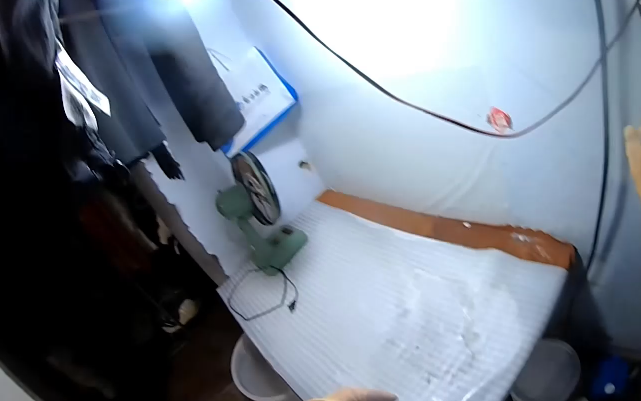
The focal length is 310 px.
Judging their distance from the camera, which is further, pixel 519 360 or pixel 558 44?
pixel 519 360

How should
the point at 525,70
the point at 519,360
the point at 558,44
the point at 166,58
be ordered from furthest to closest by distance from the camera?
the point at 166,58, the point at 519,360, the point at 525,70, the point at 558,44

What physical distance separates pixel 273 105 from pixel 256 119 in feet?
0.369

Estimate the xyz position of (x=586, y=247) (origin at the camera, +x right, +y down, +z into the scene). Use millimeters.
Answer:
(720, 157, 609)

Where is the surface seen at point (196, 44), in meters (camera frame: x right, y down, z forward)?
(-0.322, -0.368, 0.647)

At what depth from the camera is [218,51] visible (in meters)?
1.186

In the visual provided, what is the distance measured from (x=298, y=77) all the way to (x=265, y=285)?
0.874 metres

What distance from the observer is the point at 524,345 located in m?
0.560

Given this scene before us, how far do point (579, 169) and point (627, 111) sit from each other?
7.14 inches

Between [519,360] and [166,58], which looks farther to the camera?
[166,58]

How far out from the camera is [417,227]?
1.198 meters

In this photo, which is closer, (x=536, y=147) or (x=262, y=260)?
(x=536, y=147)

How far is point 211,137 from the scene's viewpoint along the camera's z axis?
0.786m

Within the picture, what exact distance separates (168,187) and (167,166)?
1.345 ft

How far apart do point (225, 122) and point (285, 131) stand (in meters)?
0.718

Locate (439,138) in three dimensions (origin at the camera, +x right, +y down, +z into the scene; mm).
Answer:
(347, -181, 841)

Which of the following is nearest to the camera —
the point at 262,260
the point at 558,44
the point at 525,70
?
the point at 558,44

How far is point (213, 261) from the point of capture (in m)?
1.413

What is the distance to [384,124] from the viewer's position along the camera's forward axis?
3.343 ft

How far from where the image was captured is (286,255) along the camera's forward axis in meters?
1.322

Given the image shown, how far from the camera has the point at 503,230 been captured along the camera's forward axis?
2.839 feet

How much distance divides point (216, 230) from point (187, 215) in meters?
0.151

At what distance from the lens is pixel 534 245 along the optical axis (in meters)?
0.747
